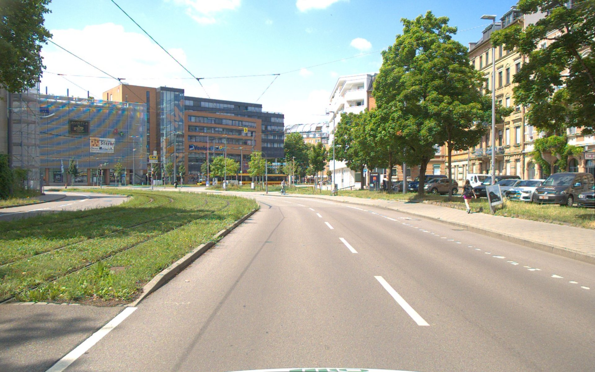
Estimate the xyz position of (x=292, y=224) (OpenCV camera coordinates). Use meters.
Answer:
(-0.35, 1.41, 17.99)

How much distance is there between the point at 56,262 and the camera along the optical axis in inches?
339

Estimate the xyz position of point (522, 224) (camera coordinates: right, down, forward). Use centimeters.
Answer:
(733, 133, 1667)

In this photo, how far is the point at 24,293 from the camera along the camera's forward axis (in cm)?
625

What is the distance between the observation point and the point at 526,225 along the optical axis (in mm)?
16587

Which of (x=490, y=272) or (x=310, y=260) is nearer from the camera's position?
(x=490, y=272)

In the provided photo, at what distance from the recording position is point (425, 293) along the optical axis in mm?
7031

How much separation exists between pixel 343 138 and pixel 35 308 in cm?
6590

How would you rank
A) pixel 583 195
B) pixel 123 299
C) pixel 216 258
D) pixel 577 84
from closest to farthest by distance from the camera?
pixel 123 299 < pixel 216 258 < pixel 577 84 < pixel 583 195

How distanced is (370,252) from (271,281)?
12.9ft

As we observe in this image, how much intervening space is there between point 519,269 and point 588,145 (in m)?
40.8

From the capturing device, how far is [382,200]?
3834 cm

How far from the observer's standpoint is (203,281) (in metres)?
7.38

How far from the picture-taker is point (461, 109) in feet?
93.9

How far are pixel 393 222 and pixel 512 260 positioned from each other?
9553mm

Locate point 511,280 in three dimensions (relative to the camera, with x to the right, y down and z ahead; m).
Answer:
(3.40, 1.51, 8.13)

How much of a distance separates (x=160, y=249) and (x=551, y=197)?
73.5 ft

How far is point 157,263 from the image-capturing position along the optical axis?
8.03 metres

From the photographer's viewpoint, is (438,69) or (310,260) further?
(438,69)

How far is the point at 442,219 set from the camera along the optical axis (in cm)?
2167

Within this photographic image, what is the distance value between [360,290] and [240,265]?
262cm

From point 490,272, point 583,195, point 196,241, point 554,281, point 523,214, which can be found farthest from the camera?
point 583,195

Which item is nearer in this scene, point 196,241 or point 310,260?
point 310,260
